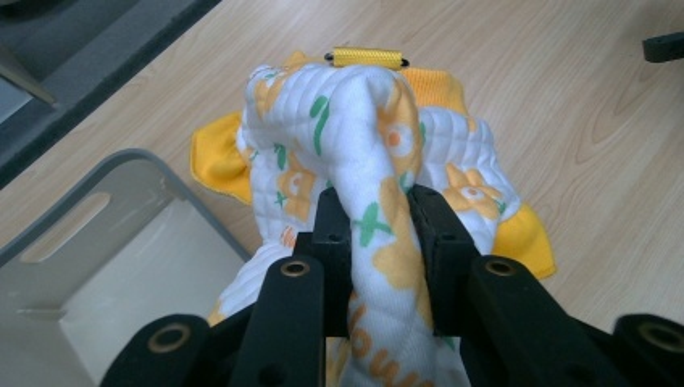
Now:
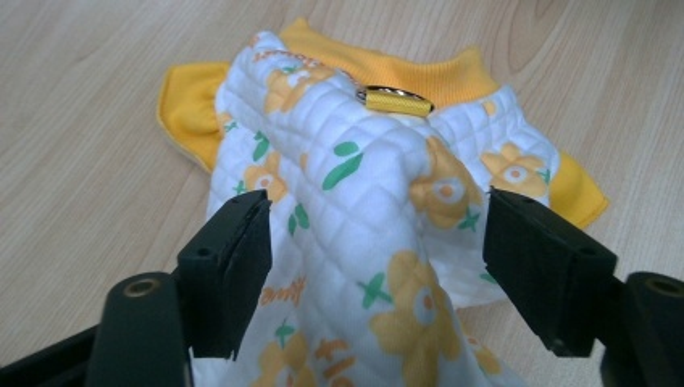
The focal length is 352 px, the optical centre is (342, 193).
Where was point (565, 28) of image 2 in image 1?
[630, 125]
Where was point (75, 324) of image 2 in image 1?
hidden
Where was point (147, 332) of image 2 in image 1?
on the gripper
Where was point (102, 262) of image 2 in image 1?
hidden
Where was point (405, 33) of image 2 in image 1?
[532, 111]
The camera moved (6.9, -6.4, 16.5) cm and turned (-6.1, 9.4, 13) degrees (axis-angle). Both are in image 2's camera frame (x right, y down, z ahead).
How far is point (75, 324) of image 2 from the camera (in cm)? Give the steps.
Same point in image 1: hidden, so can't triangulate
Estimated depth: about 16.7 cm
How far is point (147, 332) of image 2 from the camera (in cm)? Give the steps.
Same point in image 1: it moves with the camera, so can't triangulate
Estimated depth: about 5.3 cm
